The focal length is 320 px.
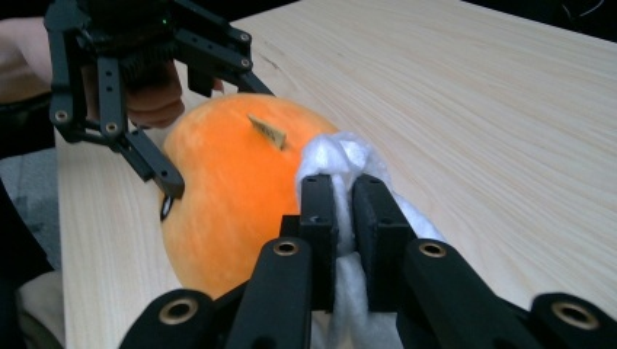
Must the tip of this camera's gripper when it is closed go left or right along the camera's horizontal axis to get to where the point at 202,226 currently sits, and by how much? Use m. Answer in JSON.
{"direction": "left", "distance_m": 0.048}

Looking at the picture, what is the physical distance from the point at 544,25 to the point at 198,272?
524 millimetres

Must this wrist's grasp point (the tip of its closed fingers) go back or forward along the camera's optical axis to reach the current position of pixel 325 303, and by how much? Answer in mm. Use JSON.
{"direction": "back", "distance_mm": 35}

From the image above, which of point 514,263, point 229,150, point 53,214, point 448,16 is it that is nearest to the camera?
point 229,150

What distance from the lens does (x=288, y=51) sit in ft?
1.44

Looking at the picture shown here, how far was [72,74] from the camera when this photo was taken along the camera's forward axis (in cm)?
16.6

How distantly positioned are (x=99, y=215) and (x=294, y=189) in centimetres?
22.4

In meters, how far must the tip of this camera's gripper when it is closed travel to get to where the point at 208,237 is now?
0.05

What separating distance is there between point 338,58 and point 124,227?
310 mm

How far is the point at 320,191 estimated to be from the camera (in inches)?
3.49

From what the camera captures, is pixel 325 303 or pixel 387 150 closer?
pixel 325 303

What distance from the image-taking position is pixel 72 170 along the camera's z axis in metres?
0.30

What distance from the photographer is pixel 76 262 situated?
0.23 m

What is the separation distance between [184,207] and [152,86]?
11.4cm

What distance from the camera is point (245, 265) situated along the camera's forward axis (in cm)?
10.6

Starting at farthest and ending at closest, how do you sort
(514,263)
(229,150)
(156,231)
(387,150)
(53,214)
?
(53,214) → (387,150) → (156,231) → (514,263) → (229,150)

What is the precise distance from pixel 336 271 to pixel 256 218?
0.04 meters

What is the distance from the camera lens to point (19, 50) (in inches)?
8.87

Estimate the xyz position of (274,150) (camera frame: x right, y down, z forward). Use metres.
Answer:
(-0.013, -0.010, 0.127)

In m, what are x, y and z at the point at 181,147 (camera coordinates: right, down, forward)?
(-0.063, -0.013, 0.156)

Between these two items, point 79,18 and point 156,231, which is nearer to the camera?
point 79,18

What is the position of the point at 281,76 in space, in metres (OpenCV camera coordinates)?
(-0.033, -0.121, 0.390)

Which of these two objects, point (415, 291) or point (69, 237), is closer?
point (415, 291)

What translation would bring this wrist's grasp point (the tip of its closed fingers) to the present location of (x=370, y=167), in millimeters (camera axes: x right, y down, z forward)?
(15, -9, 11)

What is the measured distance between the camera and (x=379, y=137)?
0.29 m

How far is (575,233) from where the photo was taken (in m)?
0.21

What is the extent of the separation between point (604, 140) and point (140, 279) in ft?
1.25
